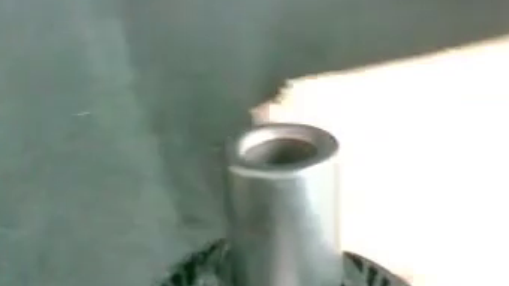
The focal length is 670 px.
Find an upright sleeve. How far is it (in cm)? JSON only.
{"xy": [283, 213], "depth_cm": 11.2}
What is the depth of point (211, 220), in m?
0.233
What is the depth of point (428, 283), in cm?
25.8
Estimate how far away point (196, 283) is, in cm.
11.8
